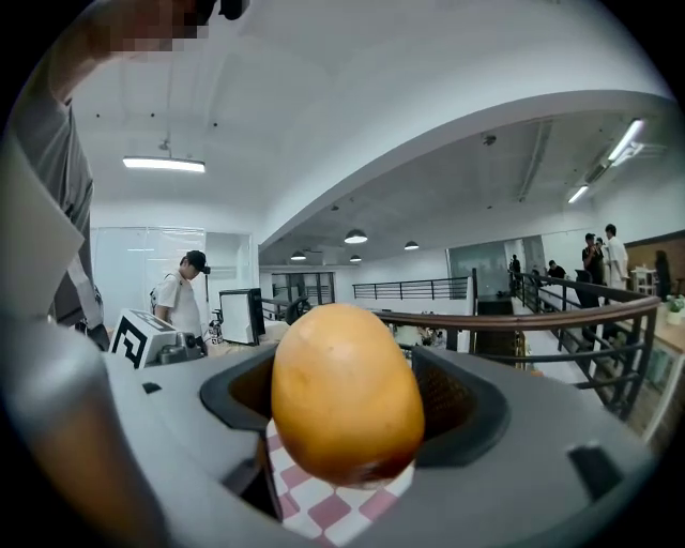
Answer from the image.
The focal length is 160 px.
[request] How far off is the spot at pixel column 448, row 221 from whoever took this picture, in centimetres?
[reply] About 506 cm from the camera.
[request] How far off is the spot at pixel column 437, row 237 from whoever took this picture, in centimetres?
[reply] About 546 cm from the camera.
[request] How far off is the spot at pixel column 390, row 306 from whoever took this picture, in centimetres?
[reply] About 718 cm from the camera.
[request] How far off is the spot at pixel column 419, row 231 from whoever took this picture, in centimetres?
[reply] About 589 cm from the camera.
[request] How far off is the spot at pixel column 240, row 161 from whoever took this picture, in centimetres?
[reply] About 240 cm from the camera.
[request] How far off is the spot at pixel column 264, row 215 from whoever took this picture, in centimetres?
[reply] About 304 cm from the camera.
